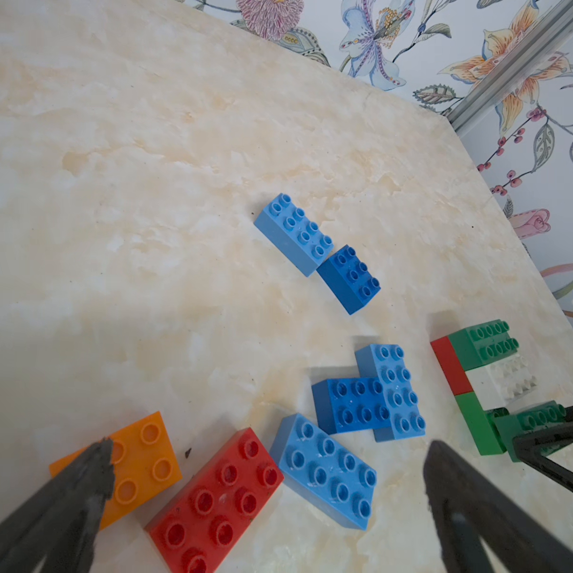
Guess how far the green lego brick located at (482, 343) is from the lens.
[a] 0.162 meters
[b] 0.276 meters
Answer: b
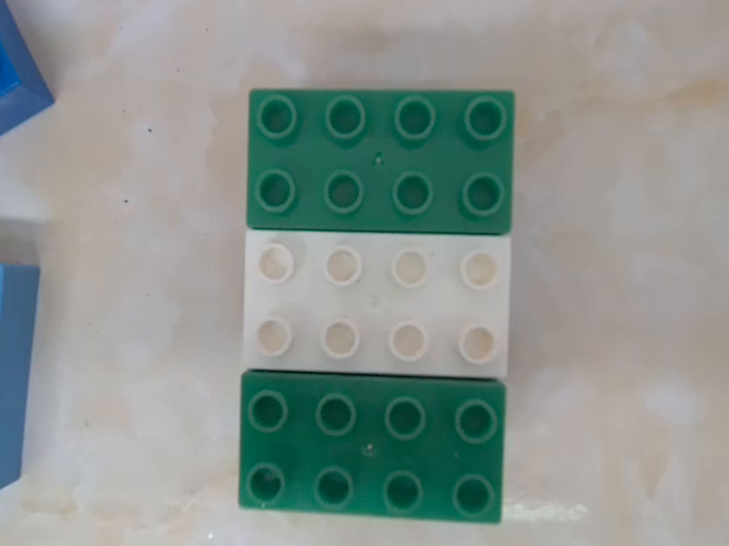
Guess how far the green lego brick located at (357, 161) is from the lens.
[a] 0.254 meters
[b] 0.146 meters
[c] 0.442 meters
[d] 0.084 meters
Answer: b
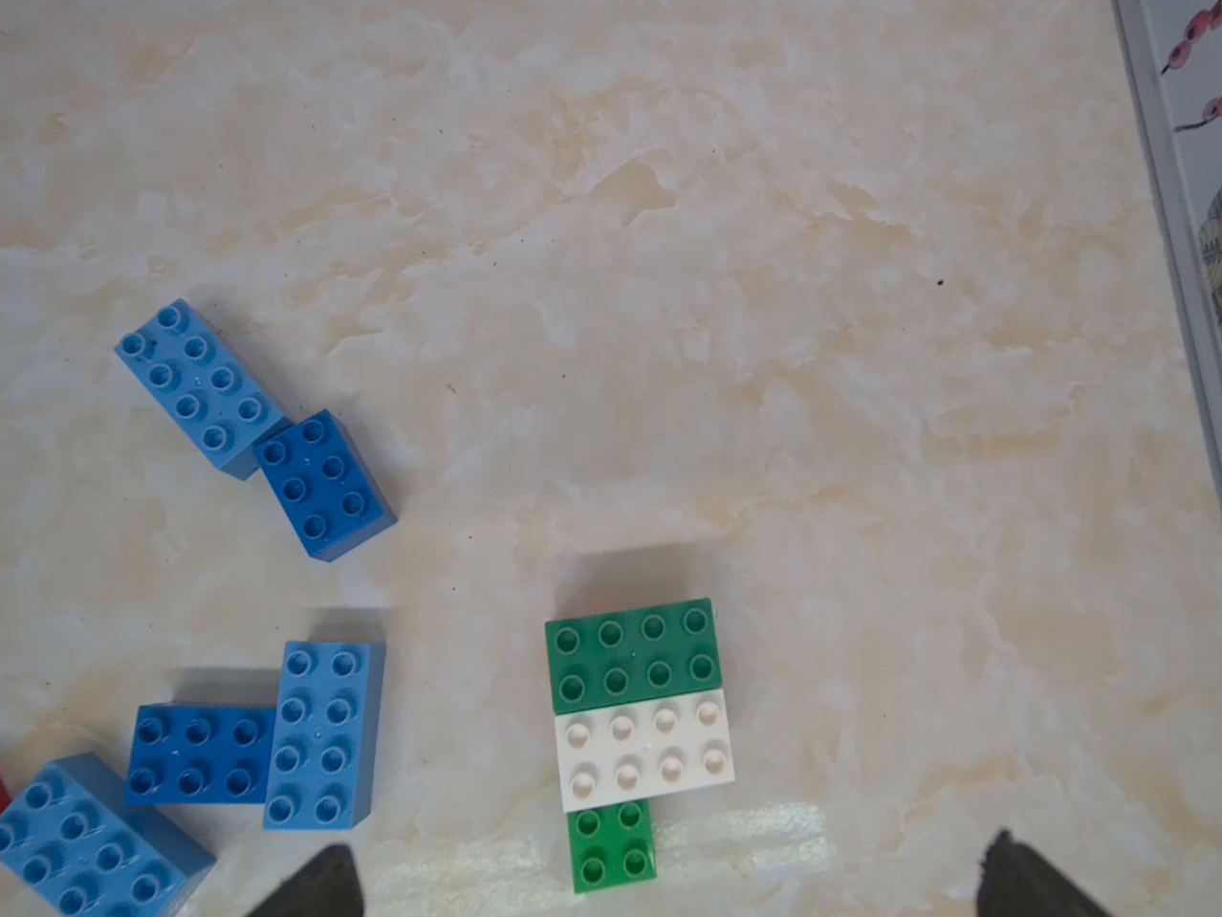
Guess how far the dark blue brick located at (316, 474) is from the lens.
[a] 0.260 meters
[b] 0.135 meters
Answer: a
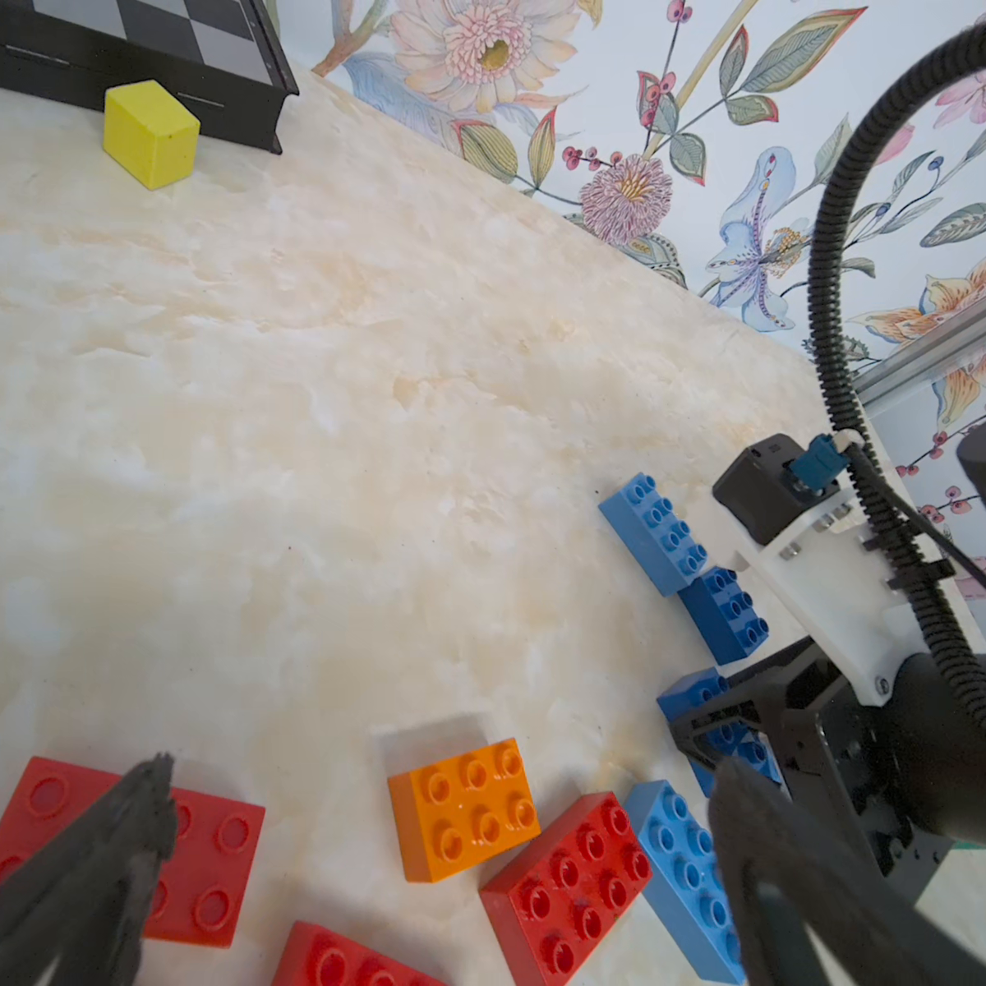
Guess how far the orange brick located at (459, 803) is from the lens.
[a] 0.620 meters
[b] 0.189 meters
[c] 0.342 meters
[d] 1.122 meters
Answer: b
